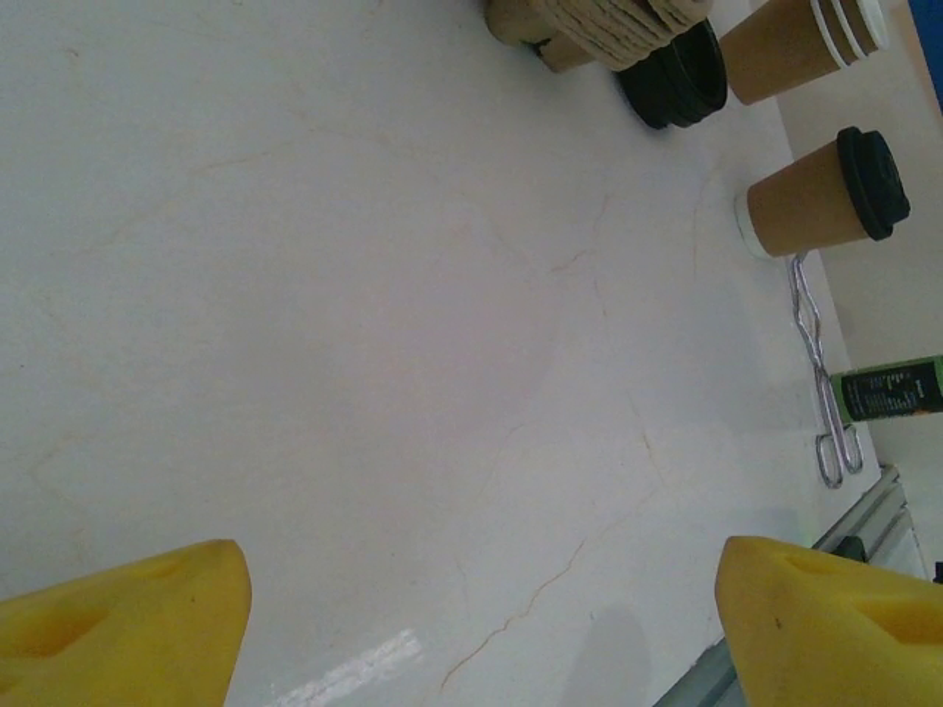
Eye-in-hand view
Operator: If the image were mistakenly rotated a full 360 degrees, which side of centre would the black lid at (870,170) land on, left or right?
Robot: right
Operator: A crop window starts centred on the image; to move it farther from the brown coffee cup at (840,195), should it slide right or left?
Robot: left
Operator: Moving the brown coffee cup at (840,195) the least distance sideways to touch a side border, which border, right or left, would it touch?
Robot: right
